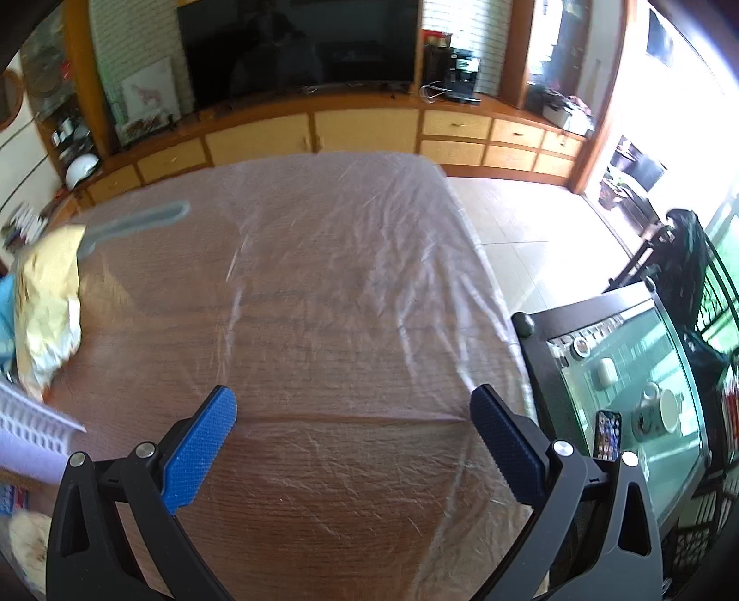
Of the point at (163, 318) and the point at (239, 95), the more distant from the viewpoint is the point at (239, 95).
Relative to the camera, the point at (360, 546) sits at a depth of 82 millimetres.
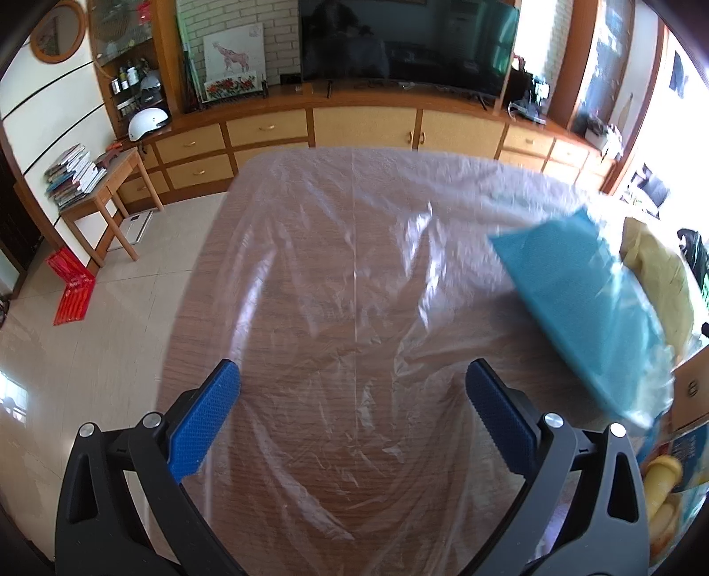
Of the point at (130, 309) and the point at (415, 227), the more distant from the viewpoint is the point at (130, 309).
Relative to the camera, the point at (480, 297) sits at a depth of 136 millimetres.
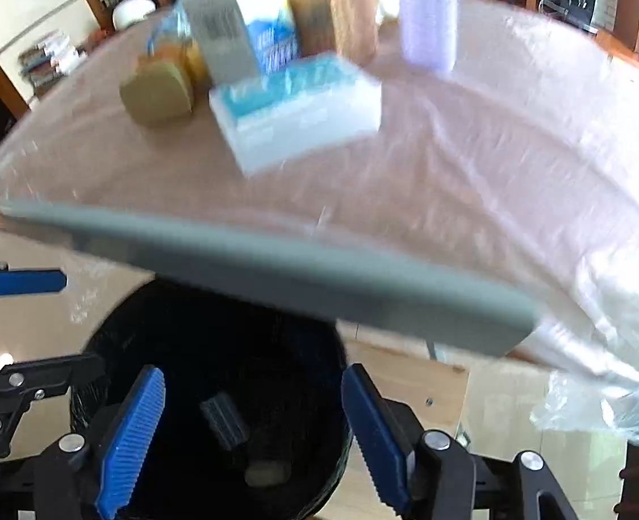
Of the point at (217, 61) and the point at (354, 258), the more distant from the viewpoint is the point at (217, 61).
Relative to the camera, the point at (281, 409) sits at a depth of 402 millimetres.
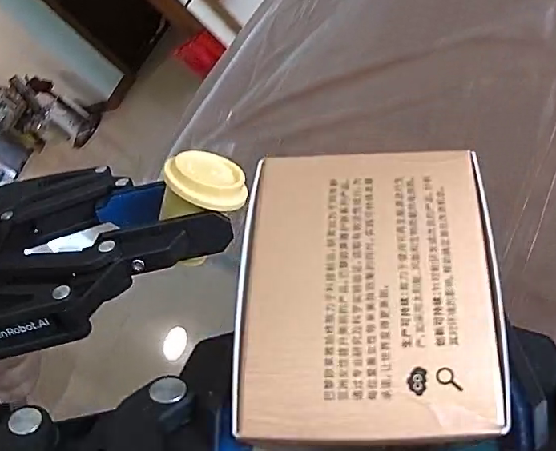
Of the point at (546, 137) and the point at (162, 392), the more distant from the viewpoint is the point at (546, 137).
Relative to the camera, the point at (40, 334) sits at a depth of 153 millimetres.
